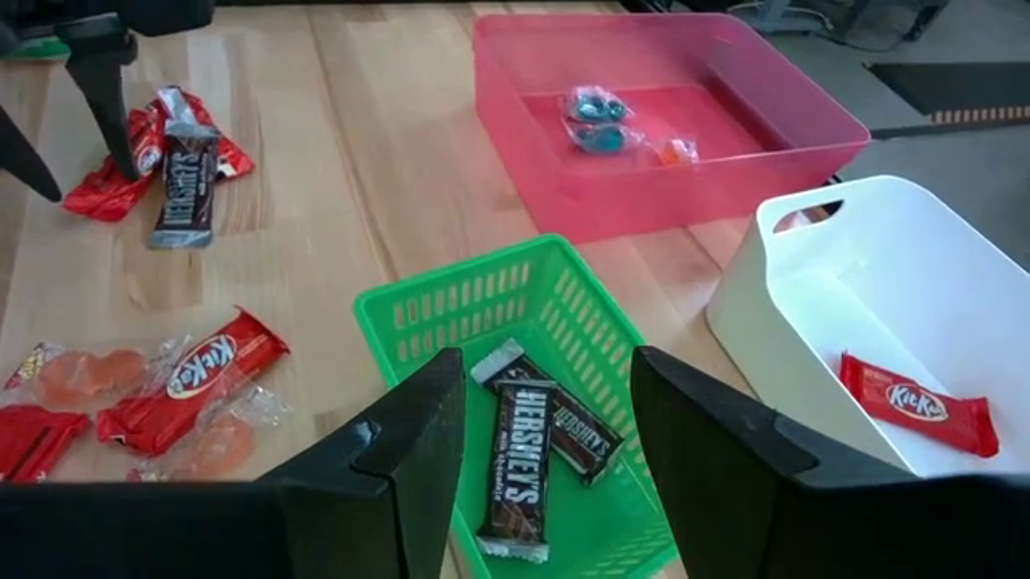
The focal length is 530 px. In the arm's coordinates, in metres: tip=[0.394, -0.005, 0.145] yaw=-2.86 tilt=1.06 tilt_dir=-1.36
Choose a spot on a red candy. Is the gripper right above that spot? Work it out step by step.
Red candy: at (152, 418)
Where the gripper would land: (494, 552)
Offset right in the image ≈ -0.151 m
Offset up in the image ≈ 0.045 m
Image right, in the arm's axes = (cos(yaw), sin(yaw)) = (cos(-2.86), sin(-2.86)) = (-0.961, -0.278)
Image up, in the arm's axes = (-sin(yaw), cos(yaw)) = (0.278, -0.961)
Move = offset right · image right + offset up · image up = -0.151 · (-0.961, -0.278) + 0.045 · (0.278, -0.961) = (0.158, -0.001) m
Target = tip + move = (0.394, -0.005) + (0.158, -0.001) = (0.552, -0.006) m
Length of the move = √(0.158² + (-0.001)²) = 0.158 m
Lined up (within 0.02 m)? 0.158 ≥ 0.02, so no
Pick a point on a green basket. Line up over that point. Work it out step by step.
Green basket: at (523, 295)
Where the gripper would land: (494, 552)
Offset right in the image ≈ 0.010 m
Offset up in the image ≈ 0.126 m
Image right, in the arm's axes = (cos(yaw), sin(yaw)) = (cos(-2.86), sin(-2.86)) = (-0.961, -0.278)
Image up, in the arm's axes = (-sin(yaw), cos(yaw)) = (0.278, -0.961)
Move = offset right · image right + offset up · image up = 0.010 · (-0.961, -0.278) + 0.126 · (0.278, -0.961) = (0.025, -0.124) m
Target = tip + move = (0.394, -0.005) + (0.025, -0.124) = (0.419, -0.129) m
Length of the move = √(0.025² + (-0.124)²) = 0.126 m
Lined up before the move (within 0.02 m)? 0.126 ≥ 0.02, so no
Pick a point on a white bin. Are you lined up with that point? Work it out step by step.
White bin: at (881, 282)
Where the gripper would land: (494, 552)
Offset right in the image ≈ 0.251 m
Offset up in the image ≈ 0.170 m
Image right, in the arm's axes = (cos(yaw), sin(yaw)) = (cos(-2.86), sin(-2.86)) = (-0.961, -0.278)
Image up, in the arm's axes = (-sin(yaw), cos(yaw)) = (0.278, -0.961)
Move = offset right · image right + offset up · image up = 0.251 · (-0.961, -0.278) + 0.170 · (0.278, -0.961) = (-0.194, -0.233) m
Target = tip + move = (0.394, -0.005) + (-0.194, -0.233) = (0.200, -0.238) m
Length of the move = √((-0.194)² + (-0.233)²) = 0.303 m
Lined up (within 0.02 m)? 0.303 ≥ 0.02, so no
